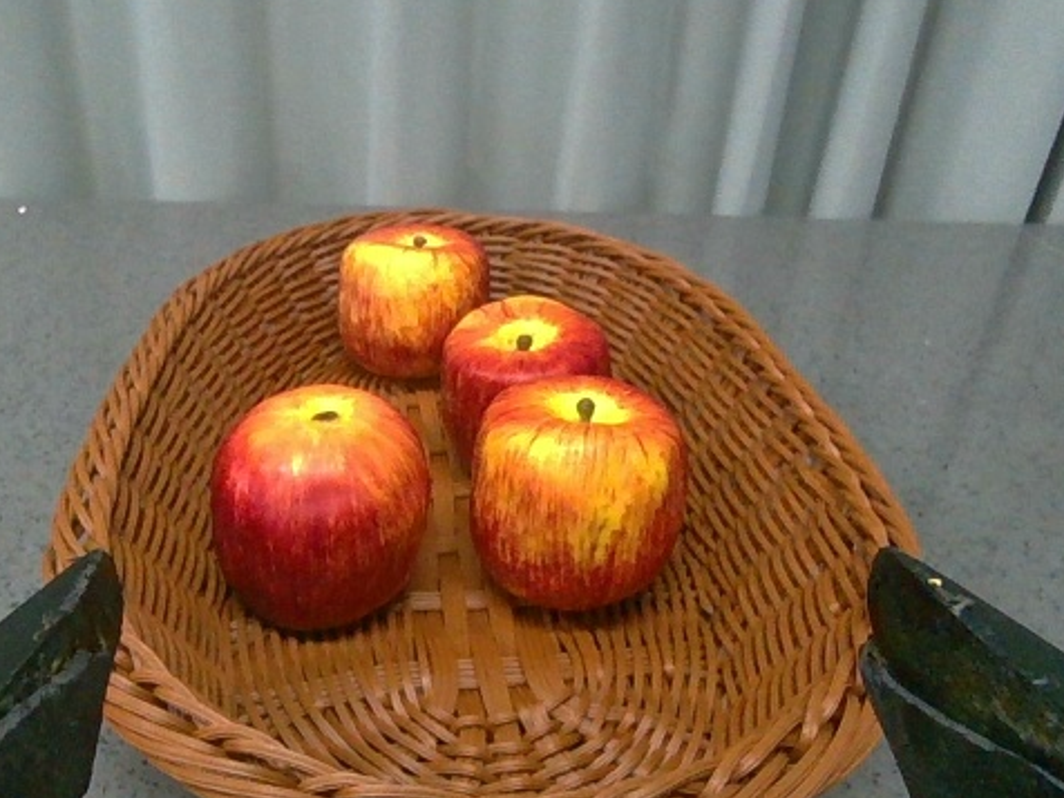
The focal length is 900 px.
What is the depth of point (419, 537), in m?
0.277
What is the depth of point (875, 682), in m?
0.095
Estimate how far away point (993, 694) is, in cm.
7.8
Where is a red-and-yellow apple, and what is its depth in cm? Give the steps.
Position in the image: (323, 470)
Edge pixels: (320, 385), (320, 627)
Apparent size = 627 - 385 = 242 px
Physical size ≈ 7.4 cm
Depth = focal length * physical size / apparent size = 900 * 7.4 / 242 = 27.5 cm
